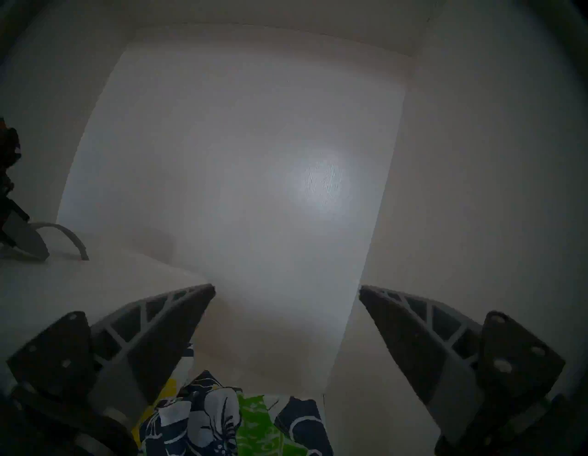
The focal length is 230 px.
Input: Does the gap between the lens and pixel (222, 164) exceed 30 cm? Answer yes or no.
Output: Yes.
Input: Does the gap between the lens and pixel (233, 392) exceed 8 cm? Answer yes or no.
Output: Yes.
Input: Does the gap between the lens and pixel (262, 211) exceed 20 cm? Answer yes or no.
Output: Yes.
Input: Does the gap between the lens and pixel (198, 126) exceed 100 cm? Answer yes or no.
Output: No.
